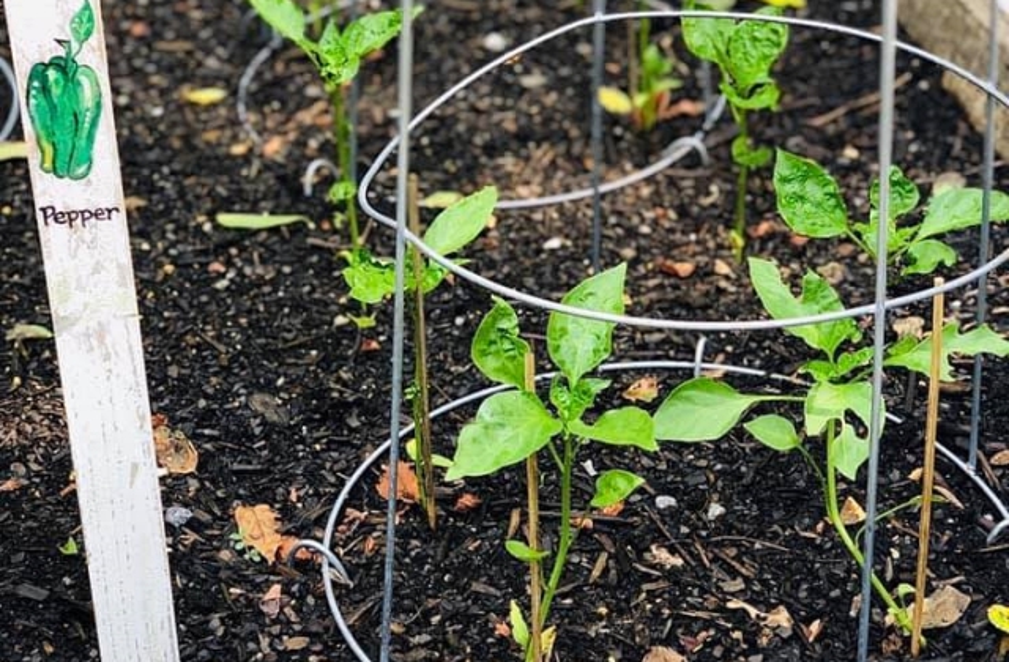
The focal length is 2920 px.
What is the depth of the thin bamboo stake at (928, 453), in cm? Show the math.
Edges: (940, 293), (916, 656)
Real size ≈ 17.2 cm
Size in the image = √((940 - 916)² + (656 - 293)²) = 364 px
Depth = focal length × real size / size in the image = 2920 × 17.2 / 364 = 138.0 cm
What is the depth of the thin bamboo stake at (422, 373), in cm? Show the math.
Edges: (415, 175), (426, 519)
Real size ≈ 17.5 cm
Size in the image = √((426 - 415)² + (519 - 175)²) = 344 px
Depth = focal length × real size / size in the image = 2920 × 17.5 / 344 = 148.5 cm
